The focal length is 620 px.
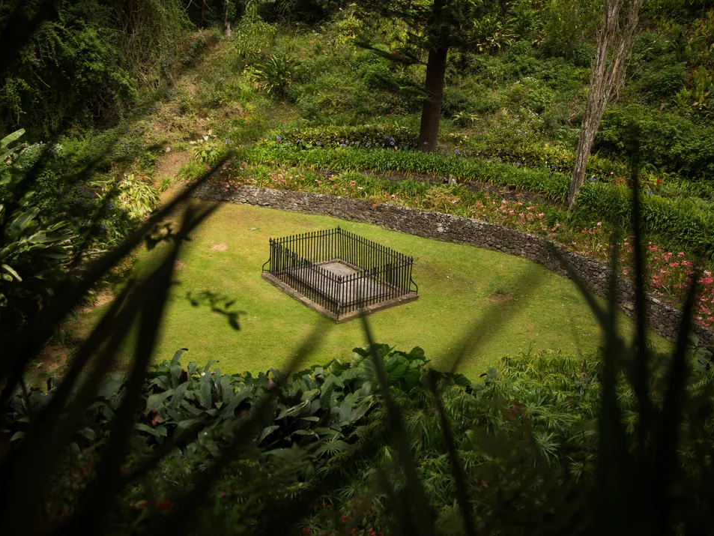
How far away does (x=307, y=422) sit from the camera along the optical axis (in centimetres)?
434

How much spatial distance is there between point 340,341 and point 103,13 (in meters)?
12.8

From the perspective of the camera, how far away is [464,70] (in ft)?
68.9

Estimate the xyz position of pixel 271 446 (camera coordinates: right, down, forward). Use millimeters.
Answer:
(-573, 1195, 4143)

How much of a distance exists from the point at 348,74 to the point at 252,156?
8.32 meters

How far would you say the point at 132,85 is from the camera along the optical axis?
16400 millimetres

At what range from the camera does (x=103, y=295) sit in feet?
28.2

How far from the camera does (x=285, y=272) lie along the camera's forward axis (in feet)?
32.2

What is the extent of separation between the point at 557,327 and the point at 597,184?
15.5 feet

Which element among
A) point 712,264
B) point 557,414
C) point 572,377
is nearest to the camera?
point 557,414

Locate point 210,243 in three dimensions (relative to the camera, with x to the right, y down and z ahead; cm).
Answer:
(-261, -44, 1096)

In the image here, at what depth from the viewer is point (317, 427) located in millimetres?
4271

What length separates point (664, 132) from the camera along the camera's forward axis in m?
14.9

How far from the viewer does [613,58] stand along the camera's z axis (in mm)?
11120

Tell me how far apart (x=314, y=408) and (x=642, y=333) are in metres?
4.29

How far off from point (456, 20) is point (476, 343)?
14.2 meters

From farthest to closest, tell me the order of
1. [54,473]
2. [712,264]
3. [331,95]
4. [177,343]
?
[331,95], [712,264], [177,343], [54,473]

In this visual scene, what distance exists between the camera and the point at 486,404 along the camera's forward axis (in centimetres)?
432

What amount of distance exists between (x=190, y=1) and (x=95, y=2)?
5.43m

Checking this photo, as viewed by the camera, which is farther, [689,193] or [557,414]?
[689,193]

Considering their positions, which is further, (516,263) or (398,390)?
(516,263)

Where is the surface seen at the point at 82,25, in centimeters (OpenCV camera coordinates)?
(-658, -582, 1479)

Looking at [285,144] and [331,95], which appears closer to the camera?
[285,144]
